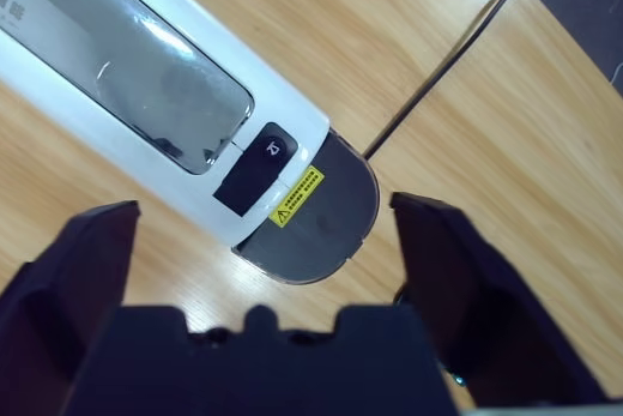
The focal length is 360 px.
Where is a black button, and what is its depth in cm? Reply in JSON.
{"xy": [260, 168], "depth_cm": 17.8}
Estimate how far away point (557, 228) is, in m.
0.448
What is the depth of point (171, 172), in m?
0.183
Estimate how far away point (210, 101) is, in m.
0.173
